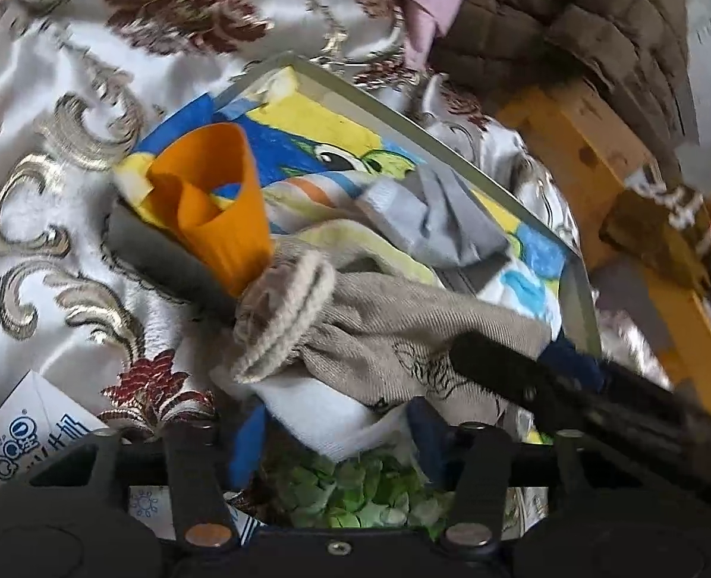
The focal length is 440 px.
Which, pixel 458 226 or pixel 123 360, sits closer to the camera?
pixel 123 360

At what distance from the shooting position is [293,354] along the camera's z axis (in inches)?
6.20

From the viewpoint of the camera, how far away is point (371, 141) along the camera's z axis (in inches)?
14.83

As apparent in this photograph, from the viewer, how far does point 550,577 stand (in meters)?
0.047

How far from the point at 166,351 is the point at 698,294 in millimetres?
559

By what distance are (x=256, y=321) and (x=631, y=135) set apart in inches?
25.15

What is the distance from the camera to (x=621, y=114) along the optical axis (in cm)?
62.2

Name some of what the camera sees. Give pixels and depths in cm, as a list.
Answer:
- bedspread [8, 68]: 18.1 cm

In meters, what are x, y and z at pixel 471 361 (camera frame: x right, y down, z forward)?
(0.041, 0.026, 0.153)

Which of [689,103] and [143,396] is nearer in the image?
[143,396]

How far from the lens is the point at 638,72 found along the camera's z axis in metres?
0.626

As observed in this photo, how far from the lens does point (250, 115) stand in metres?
0.309

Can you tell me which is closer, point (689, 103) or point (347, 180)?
point (347, 180)

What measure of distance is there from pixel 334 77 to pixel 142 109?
176 mm

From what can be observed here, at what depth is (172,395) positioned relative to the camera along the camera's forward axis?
161mm

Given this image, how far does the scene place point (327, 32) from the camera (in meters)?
0.429

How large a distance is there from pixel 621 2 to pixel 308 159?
0.576 m

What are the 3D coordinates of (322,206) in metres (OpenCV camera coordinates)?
(-0.019, -0.047, 0.249)
